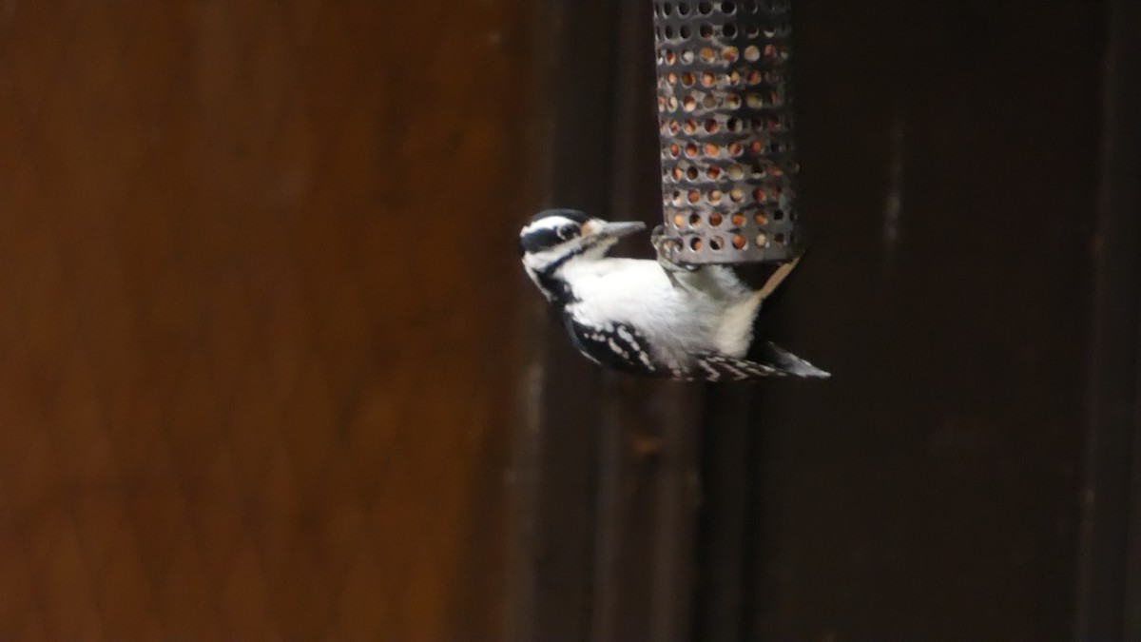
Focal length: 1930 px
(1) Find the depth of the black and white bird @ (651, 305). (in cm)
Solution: 92.1 centimeters
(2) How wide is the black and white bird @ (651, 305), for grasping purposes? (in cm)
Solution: 5.4 centimeters
